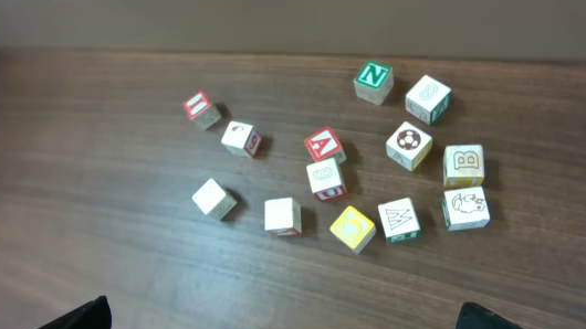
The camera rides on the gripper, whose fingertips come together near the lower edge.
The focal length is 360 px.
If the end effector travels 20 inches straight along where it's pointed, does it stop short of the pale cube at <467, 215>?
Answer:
No
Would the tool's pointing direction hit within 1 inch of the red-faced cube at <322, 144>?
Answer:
No
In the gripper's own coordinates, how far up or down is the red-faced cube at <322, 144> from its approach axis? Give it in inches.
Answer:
down: 1.5
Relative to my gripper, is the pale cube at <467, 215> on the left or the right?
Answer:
right
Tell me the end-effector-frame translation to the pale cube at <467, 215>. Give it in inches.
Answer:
right: 6.0, down: 2.9, forward: 7.6
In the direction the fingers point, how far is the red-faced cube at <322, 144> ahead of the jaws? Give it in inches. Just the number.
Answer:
10.8
